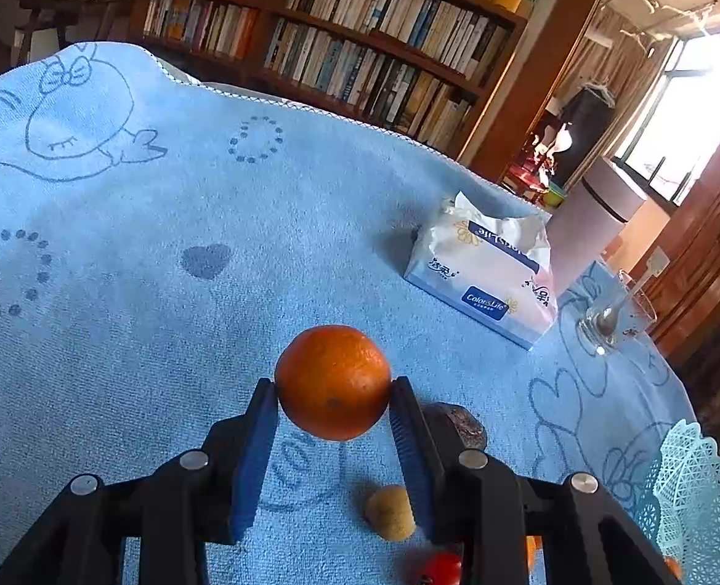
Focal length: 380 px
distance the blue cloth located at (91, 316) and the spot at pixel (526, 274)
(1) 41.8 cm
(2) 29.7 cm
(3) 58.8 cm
2
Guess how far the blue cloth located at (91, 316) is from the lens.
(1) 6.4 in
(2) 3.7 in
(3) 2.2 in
1
